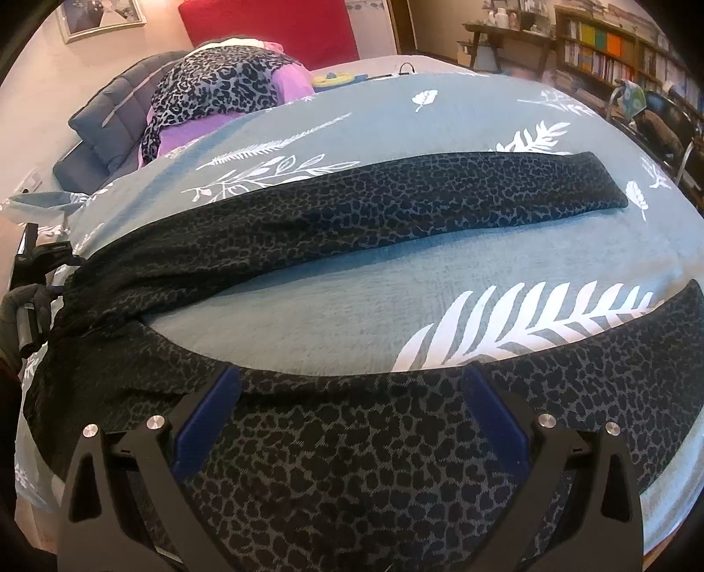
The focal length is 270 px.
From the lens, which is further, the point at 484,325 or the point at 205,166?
the point at 205,166

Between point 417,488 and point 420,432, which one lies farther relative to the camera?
point 420,432

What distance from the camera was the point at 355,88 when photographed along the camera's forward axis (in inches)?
18.22

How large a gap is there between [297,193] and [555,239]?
0.902 ft

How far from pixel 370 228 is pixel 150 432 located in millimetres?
225

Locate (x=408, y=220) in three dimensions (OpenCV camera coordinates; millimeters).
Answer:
(55, -63, 242)

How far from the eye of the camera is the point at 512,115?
340 mm

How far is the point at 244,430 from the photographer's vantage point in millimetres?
153

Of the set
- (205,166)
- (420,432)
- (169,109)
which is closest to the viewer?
(420,432)

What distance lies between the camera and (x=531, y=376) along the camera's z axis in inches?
5.18

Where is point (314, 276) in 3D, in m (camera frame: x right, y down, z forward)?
(-0.029, -0.010, 0.229)

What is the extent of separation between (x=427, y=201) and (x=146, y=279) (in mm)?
319

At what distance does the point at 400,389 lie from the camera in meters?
0.152

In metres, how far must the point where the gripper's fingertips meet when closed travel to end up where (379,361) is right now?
0.052

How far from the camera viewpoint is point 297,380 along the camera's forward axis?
161 millimetres

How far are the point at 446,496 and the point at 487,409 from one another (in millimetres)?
67

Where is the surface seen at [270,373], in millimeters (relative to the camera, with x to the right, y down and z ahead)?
(-53, 57, 171)

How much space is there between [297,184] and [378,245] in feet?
0.458

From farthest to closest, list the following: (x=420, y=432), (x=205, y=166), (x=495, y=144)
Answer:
(x=205, y=166)
(x=495, y=144)
(x=420, y=432)

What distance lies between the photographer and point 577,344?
134 millimetres

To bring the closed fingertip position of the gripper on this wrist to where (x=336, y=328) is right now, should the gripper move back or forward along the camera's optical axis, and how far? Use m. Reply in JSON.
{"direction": "forward", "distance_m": 0.067}

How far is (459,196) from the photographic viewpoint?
247mm

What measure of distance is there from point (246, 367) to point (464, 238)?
8.13 inches

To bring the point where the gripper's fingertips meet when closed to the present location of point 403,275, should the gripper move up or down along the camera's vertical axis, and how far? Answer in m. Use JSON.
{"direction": "up", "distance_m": 0.047}

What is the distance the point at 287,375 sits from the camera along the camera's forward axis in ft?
0.548

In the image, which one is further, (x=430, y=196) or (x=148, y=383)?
(x=430, y=196)

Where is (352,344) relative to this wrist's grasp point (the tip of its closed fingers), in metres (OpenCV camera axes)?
(0.001, 0.003, 0.058)
